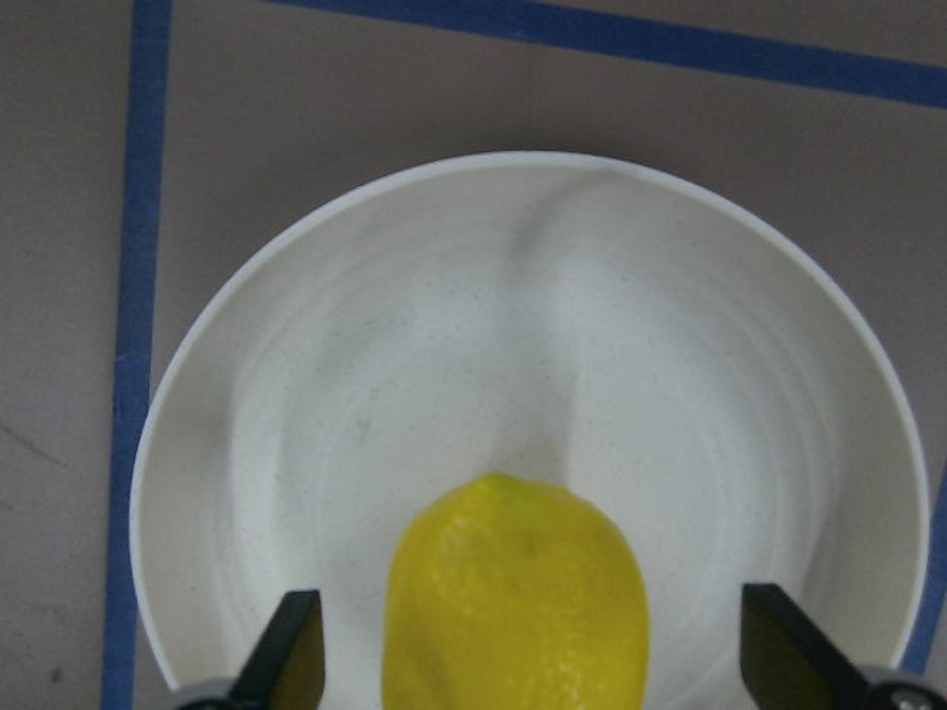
The way the bowl near [583, 324] must go, vertically in the frame, to land at the lemon near [518, 607] is down.
Compared with the bowl near [583, 324], the jaws are further to the left in the image.
